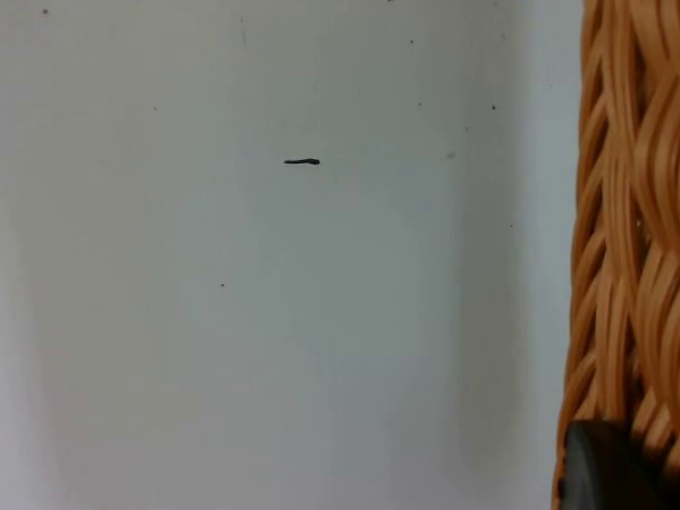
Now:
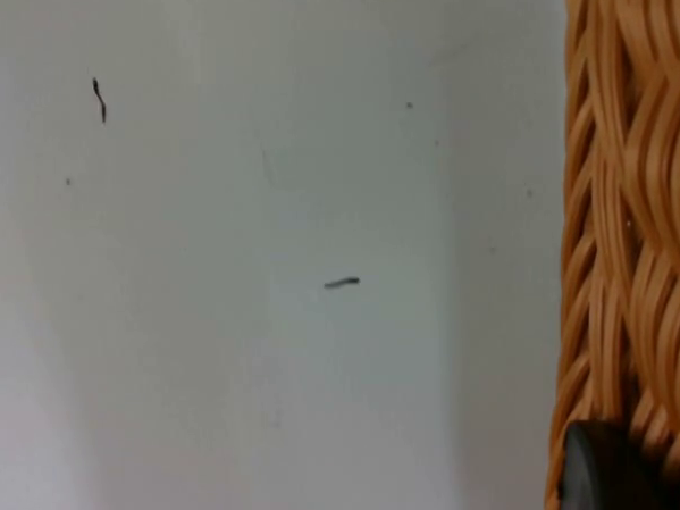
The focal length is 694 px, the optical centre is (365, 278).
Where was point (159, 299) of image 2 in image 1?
[121, 146]
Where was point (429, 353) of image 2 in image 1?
[379, 245]
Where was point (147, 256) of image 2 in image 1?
[113, 100]
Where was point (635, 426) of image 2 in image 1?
moved
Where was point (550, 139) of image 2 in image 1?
[519, 55]
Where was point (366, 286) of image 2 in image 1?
[329, 172]
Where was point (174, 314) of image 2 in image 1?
[134, 163]
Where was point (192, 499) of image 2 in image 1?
[134, 346]
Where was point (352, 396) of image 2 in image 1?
[300, 274]
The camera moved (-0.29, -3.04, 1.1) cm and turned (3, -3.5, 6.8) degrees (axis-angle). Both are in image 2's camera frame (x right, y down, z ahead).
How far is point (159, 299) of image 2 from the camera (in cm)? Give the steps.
In image 1: (121, 146)
Lens distortion: small
Corrected for the turn = (121, 146) rotated by (-3, 3.5, -6.8) degrees = (158, 212)
Parallax in y = 212 − 299 = -87 px
Pixels from centre = 212 − 278 = -66 px
Depth = (focal length × move down − pixels from centre × move ahead) / parallax = (694 × (-3.04) − (-66) × 1.1) / (-87) = (-2109.76 − (-72.6)) / (-87) = -2037.16 / (-87) = 23.4 cm
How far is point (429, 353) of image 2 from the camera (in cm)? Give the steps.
In image 1: (379, 245)
Lens distortion: small
Corrected for the turn = (379, 245) rotated by (-3, 3.5, -6.8) degrees = (420, 277)
Parallax in y = 277 − 353 = -76 px
Pixels from centre = 277 − 278 = -1 px
Depth = (focal length × move down − pixels from centre × move ahead) / parallax = (694 × (-3.04) − (-1) × 1.1) / (-76) = (-2109.76 − (-1.1)) / (-76) = -2108.66 / (-76) = 27.7 cm
